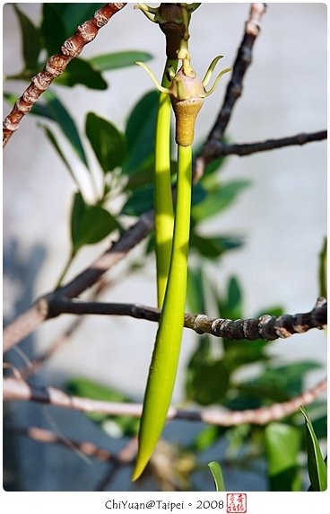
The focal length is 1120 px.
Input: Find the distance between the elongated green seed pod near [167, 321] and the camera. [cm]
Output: 49.0
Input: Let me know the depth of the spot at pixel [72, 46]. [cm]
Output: 51.3
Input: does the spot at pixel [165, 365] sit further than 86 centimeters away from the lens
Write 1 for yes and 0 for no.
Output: 0
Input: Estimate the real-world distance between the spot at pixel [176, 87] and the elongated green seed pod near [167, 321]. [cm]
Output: 10.1
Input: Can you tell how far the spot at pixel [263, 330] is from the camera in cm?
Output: 47.7
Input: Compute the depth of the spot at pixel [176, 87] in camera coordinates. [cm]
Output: 48.4
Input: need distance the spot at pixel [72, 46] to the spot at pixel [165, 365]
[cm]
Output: 15.1
